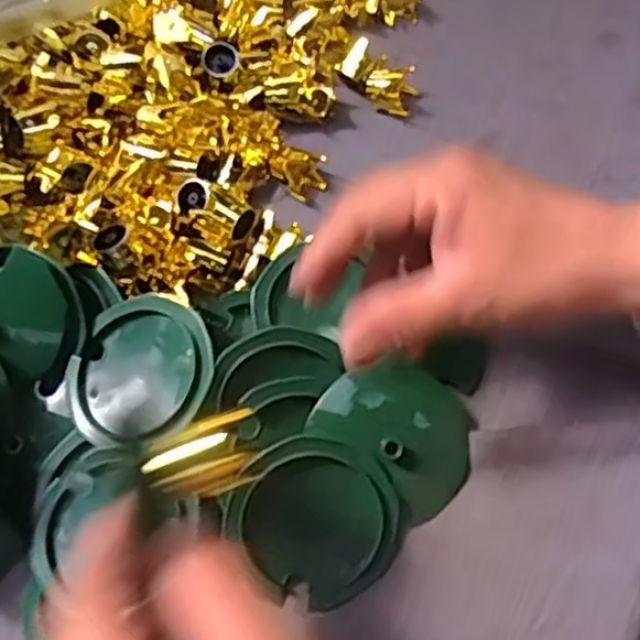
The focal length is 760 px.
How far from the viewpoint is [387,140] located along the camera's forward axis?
1.538 ft

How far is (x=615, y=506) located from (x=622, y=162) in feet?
0.68

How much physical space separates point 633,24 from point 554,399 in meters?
0.27

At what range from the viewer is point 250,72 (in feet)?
1.60

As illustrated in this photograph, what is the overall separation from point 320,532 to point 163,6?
355 millimetres

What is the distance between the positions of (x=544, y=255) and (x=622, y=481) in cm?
13.3

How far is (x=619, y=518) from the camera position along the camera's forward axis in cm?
34.2

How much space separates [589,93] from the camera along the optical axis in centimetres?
46.2

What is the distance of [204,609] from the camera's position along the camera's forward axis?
0.780 ft

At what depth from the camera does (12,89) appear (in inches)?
19.00

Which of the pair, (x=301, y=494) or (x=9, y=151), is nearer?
(x=301, y=494)

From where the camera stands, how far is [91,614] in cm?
22.7

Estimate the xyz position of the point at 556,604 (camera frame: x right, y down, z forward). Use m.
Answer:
(0.106, 0.126, 0.329)

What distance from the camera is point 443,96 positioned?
0.48 m

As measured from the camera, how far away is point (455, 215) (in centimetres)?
28.6

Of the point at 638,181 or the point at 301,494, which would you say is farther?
the point at 638,181

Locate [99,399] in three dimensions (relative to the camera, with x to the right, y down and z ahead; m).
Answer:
(-0.106, 0.039, 0.391)

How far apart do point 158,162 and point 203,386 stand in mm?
142

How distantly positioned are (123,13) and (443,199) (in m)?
0.31

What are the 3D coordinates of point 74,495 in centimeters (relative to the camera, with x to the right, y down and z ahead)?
(-10.9, 7.9, 36.5)

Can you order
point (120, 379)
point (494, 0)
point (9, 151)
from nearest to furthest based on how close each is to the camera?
1. point (120, 379)
2. point (9, 151)
3. point (494, 0)

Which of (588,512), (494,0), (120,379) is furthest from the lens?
(494,0)
